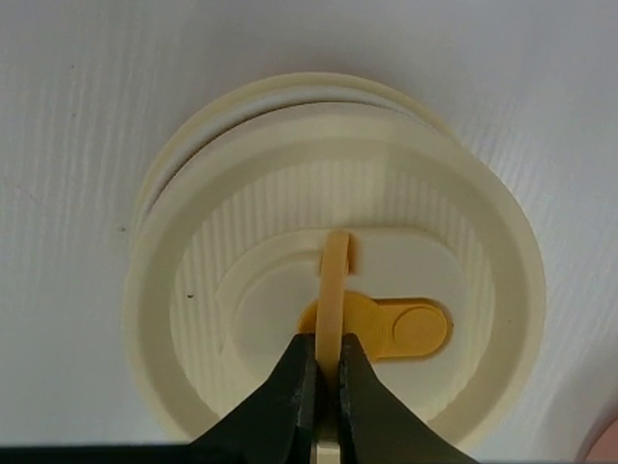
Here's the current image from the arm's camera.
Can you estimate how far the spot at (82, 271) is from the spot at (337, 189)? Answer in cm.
I get 11.9 centimeters.
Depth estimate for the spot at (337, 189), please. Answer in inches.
It's roughly 6.0 inches from the lens.
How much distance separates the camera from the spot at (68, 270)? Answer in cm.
About 21.7 centimeters from the camera.
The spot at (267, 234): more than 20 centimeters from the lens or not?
Nope.
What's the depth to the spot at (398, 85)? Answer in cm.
I'd say 20.6 centimeters.
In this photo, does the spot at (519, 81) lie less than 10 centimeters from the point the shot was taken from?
Nope.
